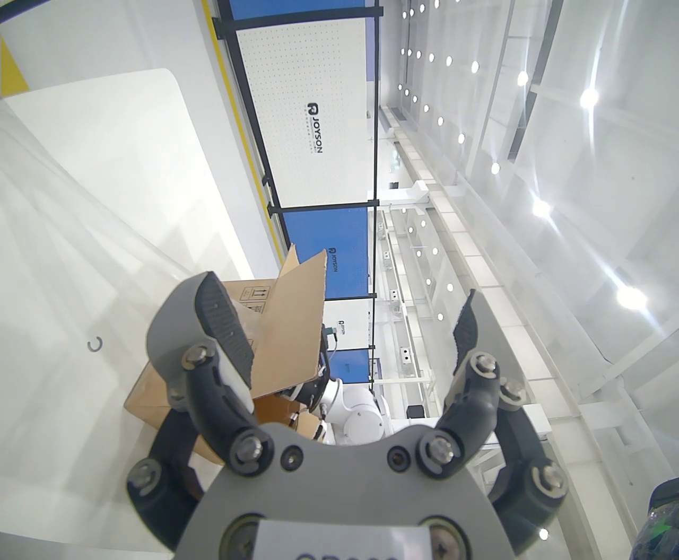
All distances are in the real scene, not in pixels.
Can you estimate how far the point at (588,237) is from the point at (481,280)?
roughly 200.2 cm
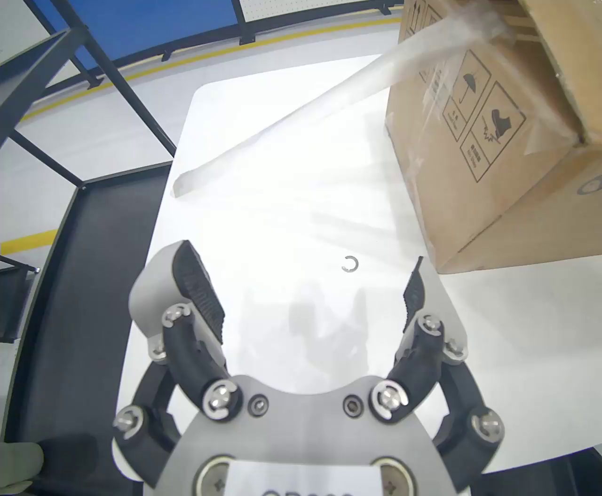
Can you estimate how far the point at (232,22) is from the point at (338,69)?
roughly 214.4 cm
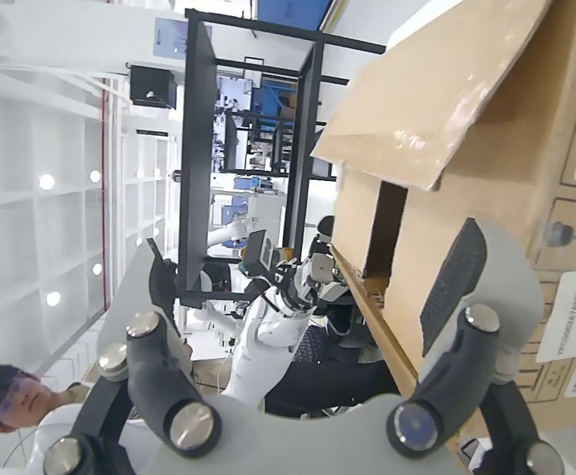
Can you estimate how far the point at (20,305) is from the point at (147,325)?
roughly 514.1 cm
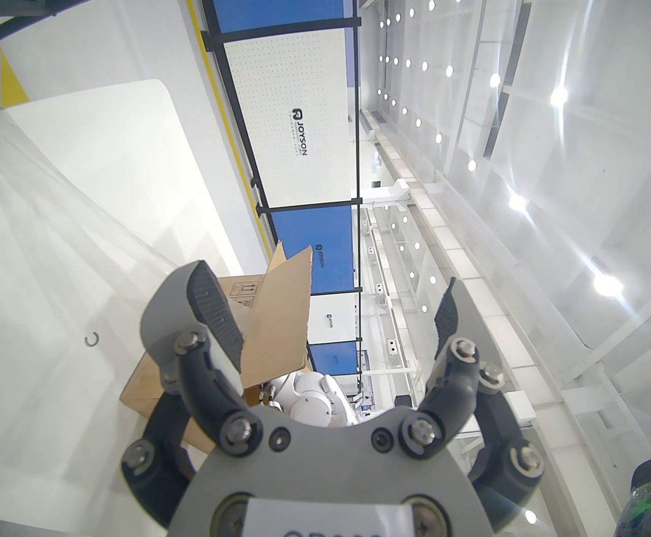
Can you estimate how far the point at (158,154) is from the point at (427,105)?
roughly 783.5 cm
